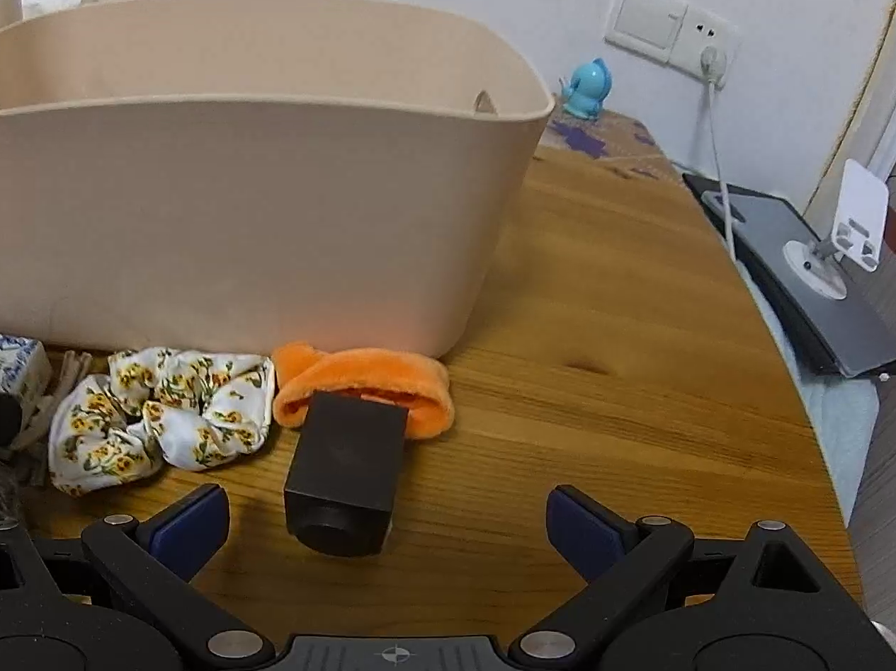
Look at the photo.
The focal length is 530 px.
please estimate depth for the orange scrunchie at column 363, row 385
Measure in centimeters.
18 cm
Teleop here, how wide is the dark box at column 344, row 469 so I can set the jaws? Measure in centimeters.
3 cm
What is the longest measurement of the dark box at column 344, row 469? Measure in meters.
0.05 m
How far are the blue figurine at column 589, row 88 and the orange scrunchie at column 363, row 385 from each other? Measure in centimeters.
48 cm
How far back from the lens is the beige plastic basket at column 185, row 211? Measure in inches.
6 in
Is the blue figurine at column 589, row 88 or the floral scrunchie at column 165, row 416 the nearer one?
the floral scrunchie
